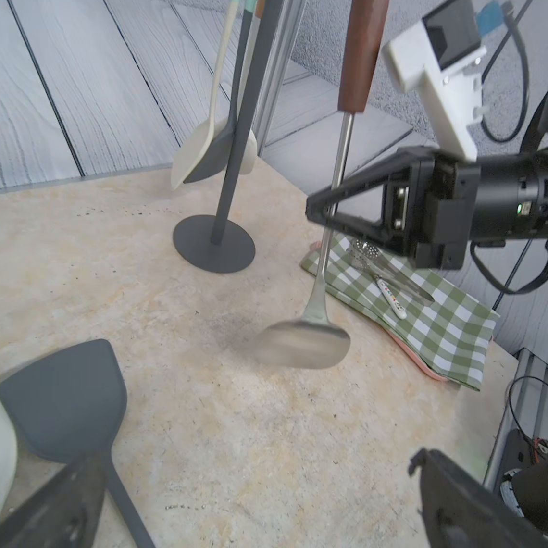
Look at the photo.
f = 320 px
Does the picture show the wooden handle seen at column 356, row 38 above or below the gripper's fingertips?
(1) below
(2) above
2
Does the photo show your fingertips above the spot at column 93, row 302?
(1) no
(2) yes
1
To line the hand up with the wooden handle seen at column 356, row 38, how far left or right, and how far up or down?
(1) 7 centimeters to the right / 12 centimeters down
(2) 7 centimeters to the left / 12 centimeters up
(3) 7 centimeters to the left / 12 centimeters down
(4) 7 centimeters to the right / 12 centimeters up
4
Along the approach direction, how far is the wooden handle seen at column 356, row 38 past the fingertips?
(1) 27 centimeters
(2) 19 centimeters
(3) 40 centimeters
2
